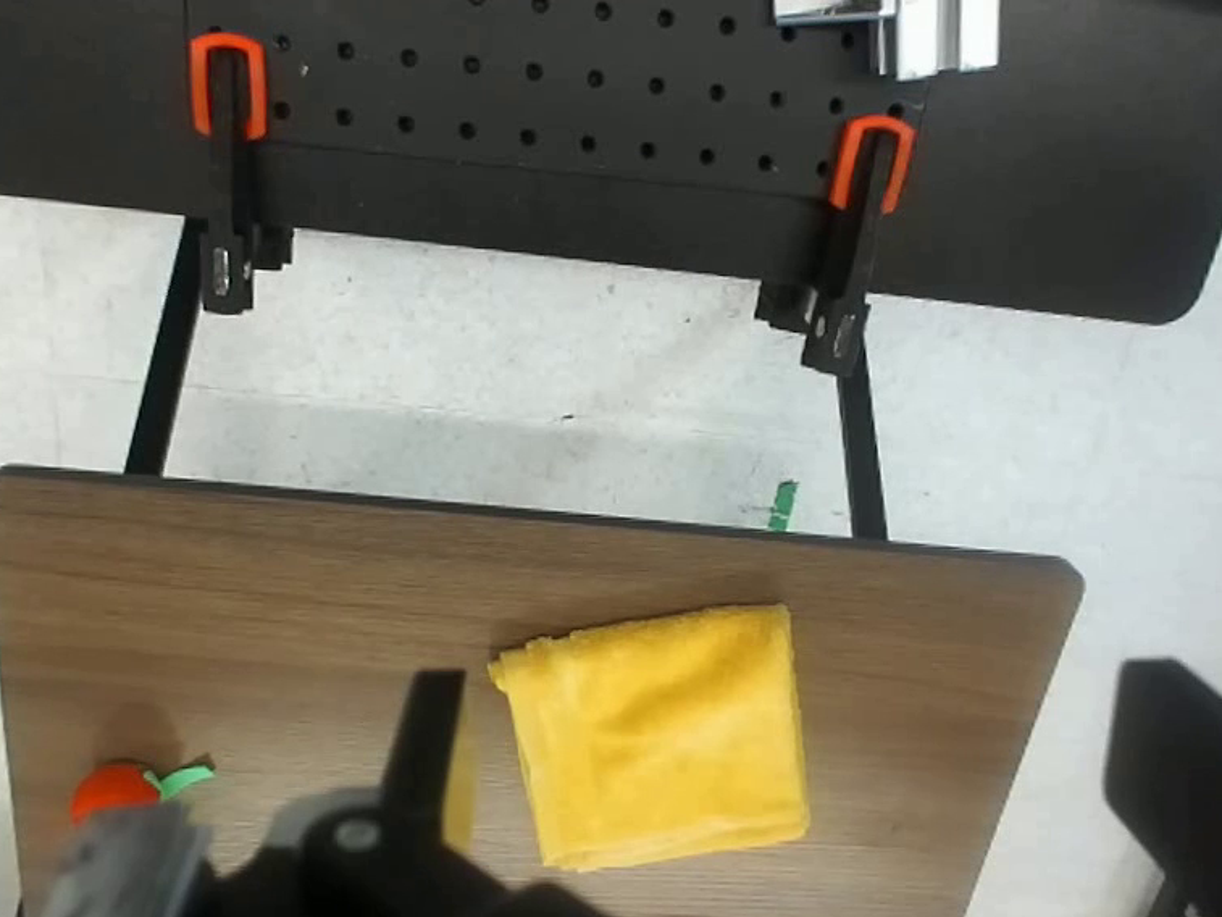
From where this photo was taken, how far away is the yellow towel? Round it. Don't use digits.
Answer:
twenty-eight inches
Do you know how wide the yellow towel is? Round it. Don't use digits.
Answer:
seven inches
